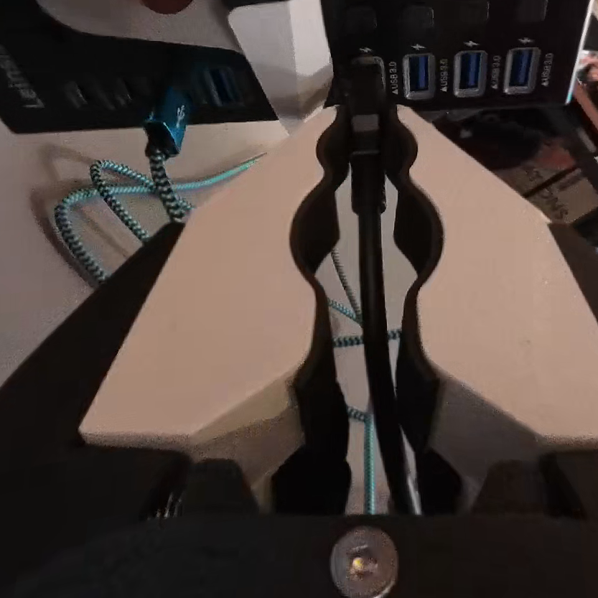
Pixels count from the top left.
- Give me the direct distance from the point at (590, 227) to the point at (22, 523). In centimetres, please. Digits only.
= 213.2
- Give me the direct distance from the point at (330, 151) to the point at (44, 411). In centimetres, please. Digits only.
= 6.7
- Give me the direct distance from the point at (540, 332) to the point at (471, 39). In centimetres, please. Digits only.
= 8.9
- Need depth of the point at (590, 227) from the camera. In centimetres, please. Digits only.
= 189.9
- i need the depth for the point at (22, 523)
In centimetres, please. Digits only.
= 6.8
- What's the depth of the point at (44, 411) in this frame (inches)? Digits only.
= 3.0
